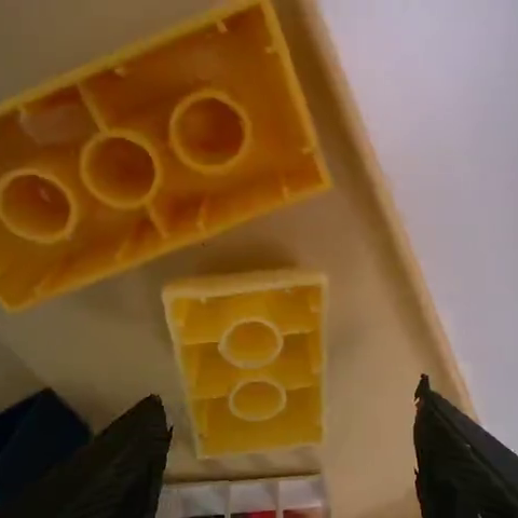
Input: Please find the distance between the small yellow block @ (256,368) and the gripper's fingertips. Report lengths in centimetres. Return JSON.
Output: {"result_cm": 1.4}
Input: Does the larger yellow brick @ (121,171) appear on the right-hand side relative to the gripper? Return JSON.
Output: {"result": false}
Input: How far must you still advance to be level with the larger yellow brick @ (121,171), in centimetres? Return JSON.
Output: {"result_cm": 0.6}
